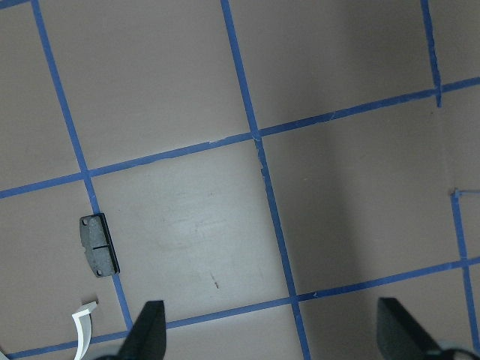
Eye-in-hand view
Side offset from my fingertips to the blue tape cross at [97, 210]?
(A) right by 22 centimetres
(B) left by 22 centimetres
(B)

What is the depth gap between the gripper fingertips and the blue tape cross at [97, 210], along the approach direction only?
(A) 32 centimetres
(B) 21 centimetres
(A)

